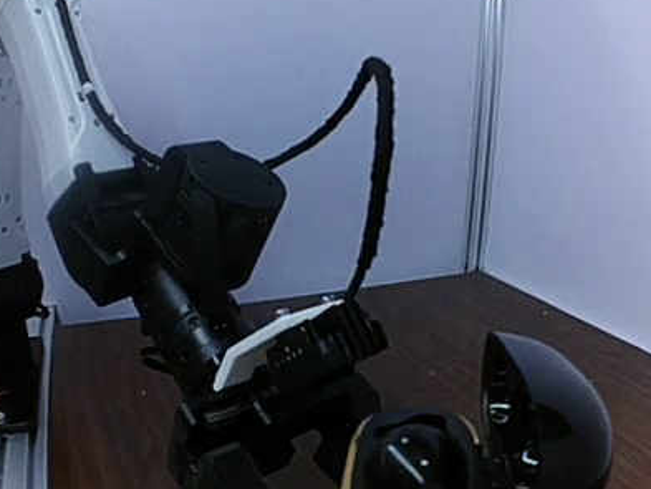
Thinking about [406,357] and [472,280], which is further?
[472,280]

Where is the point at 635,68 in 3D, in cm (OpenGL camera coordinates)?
(42.0, 24.4, -66.2)

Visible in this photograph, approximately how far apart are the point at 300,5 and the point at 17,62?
513 millimetres

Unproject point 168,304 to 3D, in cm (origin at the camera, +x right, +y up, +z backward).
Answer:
(-8.9, -3.3, -30.8)

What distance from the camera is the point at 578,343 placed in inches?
27.02

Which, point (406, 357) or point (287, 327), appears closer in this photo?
point (287, 327)

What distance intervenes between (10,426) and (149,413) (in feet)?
0.464

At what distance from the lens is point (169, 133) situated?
2.495ft

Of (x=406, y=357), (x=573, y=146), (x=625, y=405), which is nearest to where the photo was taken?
(x=625, y=405)

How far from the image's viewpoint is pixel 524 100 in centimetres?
88.0

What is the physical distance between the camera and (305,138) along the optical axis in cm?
84.3

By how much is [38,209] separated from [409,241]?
608 millimetres

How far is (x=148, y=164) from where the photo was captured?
36.6cm

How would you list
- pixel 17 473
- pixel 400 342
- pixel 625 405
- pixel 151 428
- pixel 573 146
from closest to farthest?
pixel 17 473 → pixel 151 428 → pixel 625 405 → pixel 400 342 → pixel 573 146

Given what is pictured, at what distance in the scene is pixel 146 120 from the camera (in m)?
0.741

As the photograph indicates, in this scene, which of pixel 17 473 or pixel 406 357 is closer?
pixel 17 473

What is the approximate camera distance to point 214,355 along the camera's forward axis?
28.5 cm

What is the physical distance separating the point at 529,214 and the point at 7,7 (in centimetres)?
80.4

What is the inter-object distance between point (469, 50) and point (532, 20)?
12.8 cm

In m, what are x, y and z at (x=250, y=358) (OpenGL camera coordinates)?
(-0.035, -0.053, -0.259)

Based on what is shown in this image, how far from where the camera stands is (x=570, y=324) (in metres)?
0.751

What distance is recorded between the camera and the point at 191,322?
0.982 ft

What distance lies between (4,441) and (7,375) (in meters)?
0.092
